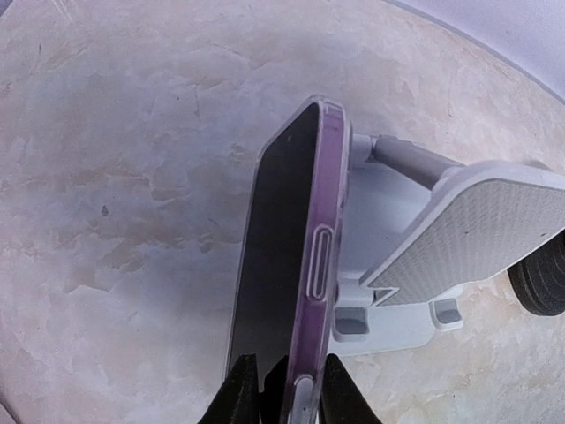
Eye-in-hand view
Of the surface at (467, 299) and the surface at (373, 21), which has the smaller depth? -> surface at (467, 299)
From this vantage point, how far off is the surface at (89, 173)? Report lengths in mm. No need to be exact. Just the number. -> 148
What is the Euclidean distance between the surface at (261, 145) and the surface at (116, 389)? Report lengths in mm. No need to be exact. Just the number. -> 153
